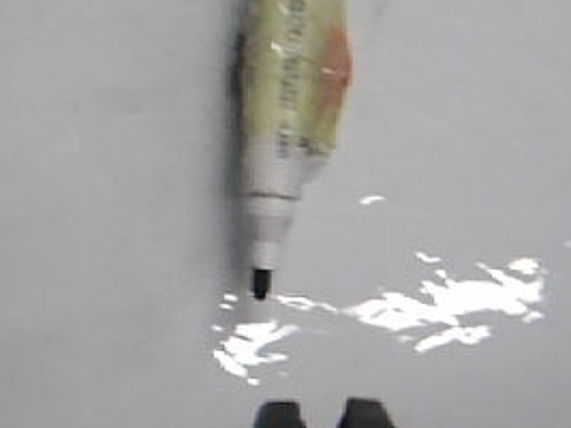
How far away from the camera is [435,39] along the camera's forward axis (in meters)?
0.289

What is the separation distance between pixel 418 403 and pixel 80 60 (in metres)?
0.127

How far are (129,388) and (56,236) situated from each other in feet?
0.142

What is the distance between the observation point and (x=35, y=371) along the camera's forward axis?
0.271m

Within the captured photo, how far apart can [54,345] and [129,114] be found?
6.2 cm

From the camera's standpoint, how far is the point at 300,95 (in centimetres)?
25.8

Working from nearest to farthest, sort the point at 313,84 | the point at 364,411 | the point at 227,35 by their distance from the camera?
1. the point at 364,411
2. the point at 313,84
3. the point at 227,35

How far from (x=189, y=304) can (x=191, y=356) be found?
0.013 meters

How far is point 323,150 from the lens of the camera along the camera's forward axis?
0.274 metres

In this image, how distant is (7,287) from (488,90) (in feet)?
0.455

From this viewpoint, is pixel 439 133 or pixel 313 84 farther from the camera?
pixel 439 133

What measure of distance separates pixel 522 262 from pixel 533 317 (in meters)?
0.016

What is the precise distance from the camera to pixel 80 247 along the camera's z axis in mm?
274

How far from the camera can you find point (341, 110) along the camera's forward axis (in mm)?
275

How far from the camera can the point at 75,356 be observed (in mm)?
272

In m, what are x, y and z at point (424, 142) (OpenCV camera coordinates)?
(0.038, -0.020, 0.288)

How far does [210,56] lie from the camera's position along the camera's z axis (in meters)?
0.281

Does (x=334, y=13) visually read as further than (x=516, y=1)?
No

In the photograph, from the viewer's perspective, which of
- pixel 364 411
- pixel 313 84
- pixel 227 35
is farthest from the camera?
pixel 227 35

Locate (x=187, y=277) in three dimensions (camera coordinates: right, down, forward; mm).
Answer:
(-26, 16, 277)

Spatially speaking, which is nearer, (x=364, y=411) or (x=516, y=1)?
(x=364, y=411)

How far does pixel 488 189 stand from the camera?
0.289m

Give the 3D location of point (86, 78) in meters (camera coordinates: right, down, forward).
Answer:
(-0.052, -0.035, 0.276)
